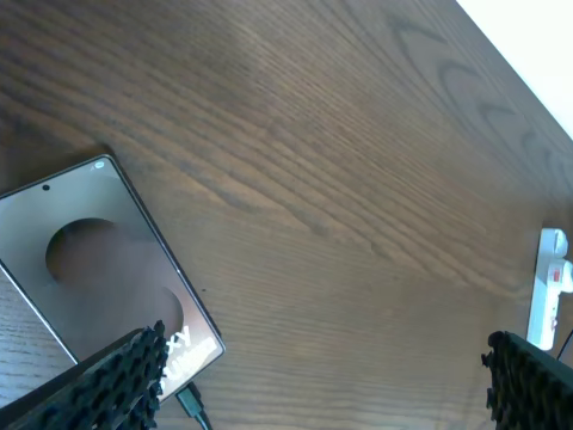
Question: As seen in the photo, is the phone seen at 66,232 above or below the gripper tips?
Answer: above

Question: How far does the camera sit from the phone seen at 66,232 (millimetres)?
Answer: 226 millimetres

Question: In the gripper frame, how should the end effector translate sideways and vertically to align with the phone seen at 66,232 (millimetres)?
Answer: left: 158 millimetres and down: 36 millimetres

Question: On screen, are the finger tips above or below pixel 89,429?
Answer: above

